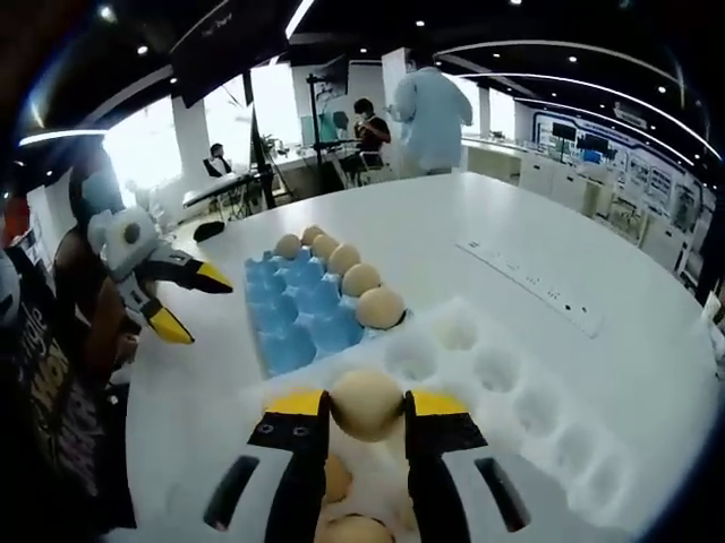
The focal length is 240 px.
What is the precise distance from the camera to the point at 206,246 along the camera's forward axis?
502 mm

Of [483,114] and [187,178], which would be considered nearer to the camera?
[187,178]

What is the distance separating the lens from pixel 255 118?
58.9 centimetres

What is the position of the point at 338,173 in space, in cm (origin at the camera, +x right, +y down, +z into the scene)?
(-26.9, -101.5, 210.1)

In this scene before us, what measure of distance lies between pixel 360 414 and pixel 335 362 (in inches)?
3.39

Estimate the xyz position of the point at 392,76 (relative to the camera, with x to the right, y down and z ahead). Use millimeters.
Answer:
(469, -3681, 3111)

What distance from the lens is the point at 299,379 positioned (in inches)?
6.78

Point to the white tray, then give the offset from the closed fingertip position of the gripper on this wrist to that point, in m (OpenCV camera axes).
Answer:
(532, 419), offset (0.114, 0.049, -0.004)

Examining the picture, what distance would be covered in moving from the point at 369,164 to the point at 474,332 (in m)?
2.59

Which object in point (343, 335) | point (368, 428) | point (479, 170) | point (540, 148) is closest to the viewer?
point (368, 428)

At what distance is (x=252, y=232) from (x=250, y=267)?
237 mm

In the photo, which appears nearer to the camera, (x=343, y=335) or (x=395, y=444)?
(x=395, y=444)

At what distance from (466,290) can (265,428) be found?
287 mm

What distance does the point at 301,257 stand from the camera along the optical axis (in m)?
0.34

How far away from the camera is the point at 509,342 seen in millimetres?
184

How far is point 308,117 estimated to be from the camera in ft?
11.26

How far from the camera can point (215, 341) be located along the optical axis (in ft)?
0.82

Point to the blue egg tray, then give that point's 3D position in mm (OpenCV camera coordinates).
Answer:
(297, 311), at (-73, 33, 243)

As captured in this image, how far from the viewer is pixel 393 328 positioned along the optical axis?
0.21 meters
